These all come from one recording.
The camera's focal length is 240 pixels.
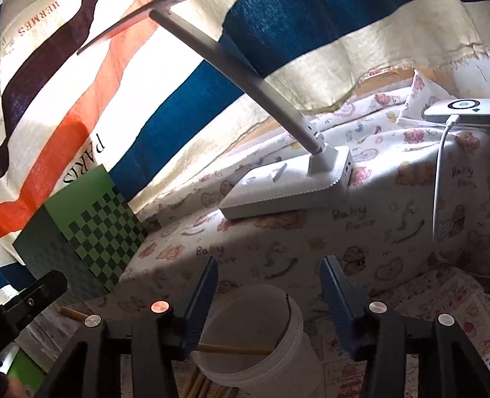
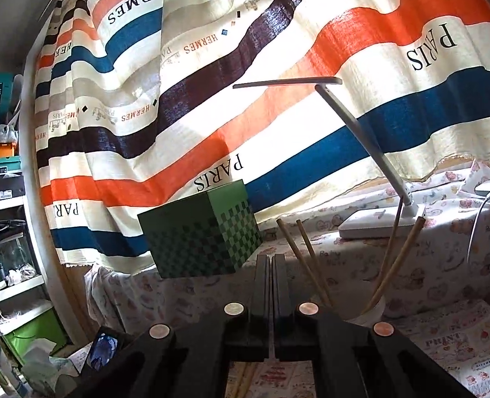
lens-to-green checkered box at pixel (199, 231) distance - 0.371 m
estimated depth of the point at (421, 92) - 0.261 m
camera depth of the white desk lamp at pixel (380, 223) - 0.295 m
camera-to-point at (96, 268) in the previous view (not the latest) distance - 0.239 m
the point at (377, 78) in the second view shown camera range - 0.244 m
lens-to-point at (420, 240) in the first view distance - 0.194 m
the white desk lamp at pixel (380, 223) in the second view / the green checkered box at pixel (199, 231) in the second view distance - 0.269 m
